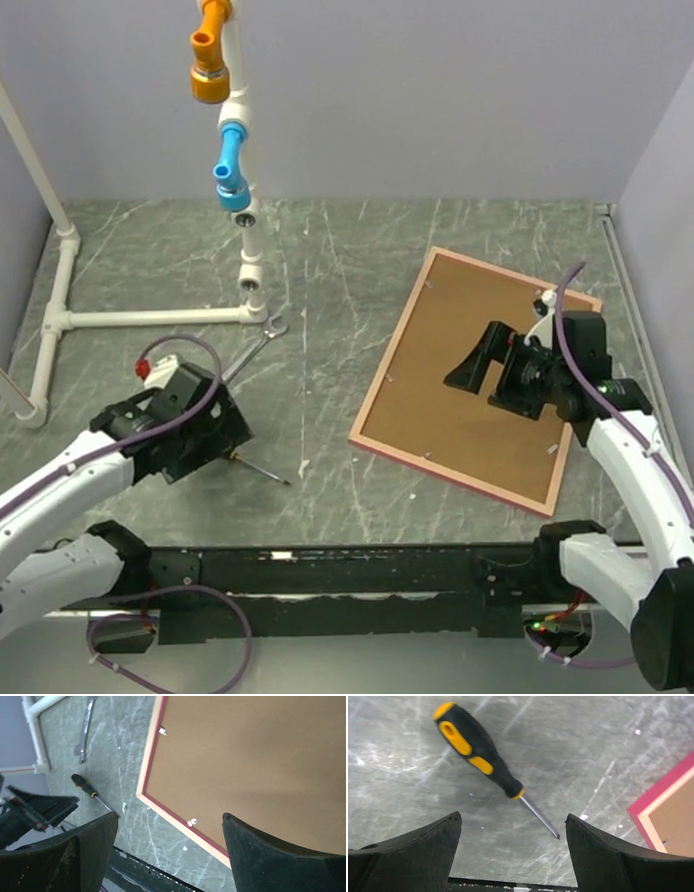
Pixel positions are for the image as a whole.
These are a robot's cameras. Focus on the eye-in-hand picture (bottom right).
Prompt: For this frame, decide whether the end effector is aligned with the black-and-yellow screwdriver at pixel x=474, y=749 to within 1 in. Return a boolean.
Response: false

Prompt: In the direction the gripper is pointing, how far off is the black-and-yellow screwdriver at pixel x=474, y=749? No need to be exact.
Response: Something like 3 cm.

